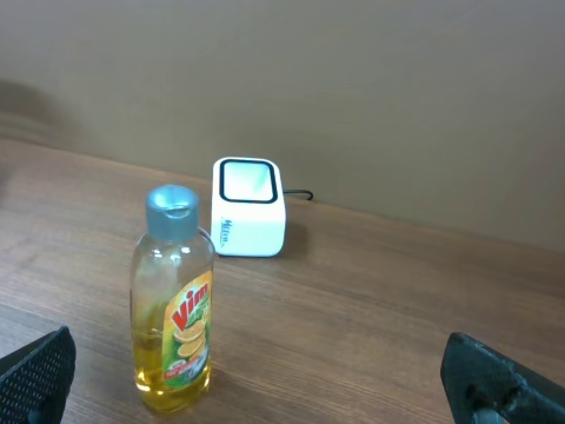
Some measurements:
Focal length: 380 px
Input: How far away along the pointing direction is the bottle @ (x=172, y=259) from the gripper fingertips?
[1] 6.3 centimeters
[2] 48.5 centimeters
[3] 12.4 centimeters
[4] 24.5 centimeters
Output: 3
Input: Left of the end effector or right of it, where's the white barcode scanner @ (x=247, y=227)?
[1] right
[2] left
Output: 2
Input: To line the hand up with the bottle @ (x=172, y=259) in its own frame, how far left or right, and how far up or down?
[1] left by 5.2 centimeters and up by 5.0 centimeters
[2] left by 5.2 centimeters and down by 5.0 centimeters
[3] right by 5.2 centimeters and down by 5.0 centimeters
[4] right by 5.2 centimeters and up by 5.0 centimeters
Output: 2
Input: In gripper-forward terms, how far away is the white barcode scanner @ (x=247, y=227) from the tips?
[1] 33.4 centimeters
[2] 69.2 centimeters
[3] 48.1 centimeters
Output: 1
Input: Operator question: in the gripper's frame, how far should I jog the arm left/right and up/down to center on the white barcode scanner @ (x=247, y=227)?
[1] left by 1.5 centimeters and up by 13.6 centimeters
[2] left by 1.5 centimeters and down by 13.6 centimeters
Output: 2
